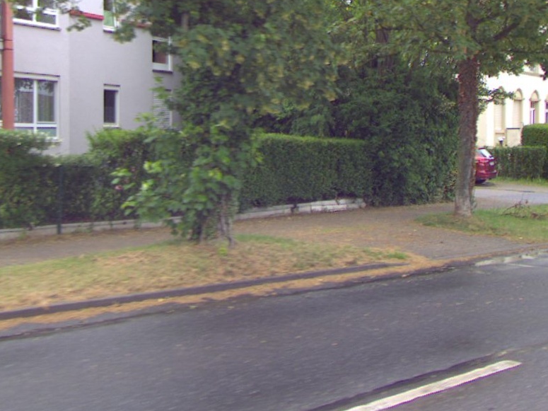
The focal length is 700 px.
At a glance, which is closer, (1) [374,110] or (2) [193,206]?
(2) [193,206]

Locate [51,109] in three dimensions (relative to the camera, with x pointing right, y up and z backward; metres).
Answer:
(-5.72, 2.35, -17.19)

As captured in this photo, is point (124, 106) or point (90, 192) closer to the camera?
point (90, 192)

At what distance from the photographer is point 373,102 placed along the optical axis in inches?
737

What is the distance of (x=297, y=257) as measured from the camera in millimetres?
9613

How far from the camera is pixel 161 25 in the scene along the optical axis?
9159mm

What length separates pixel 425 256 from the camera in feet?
36.0

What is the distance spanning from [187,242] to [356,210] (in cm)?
743

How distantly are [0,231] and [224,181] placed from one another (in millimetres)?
3882

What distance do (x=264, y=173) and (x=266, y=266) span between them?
6.46m

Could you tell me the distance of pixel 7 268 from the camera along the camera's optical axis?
25.3ft

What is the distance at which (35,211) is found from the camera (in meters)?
11.2

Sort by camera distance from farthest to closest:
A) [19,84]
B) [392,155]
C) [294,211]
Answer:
[392,155]
[19,84]
[294,211]

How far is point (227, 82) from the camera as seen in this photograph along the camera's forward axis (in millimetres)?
9113

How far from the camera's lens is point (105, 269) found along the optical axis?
7.95 metres

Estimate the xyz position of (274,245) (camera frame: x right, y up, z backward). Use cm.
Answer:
(-2, -52, -990)

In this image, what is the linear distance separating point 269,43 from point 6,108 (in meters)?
8.14

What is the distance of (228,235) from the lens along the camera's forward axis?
377 inches

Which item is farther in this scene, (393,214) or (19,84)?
(19,84)

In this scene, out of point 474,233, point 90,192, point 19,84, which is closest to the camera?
point 90,192

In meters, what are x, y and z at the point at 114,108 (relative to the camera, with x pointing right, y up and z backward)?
(-4.80, 2.79, -20.50)

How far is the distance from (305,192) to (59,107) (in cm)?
657

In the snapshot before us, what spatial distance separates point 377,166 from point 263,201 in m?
4.39
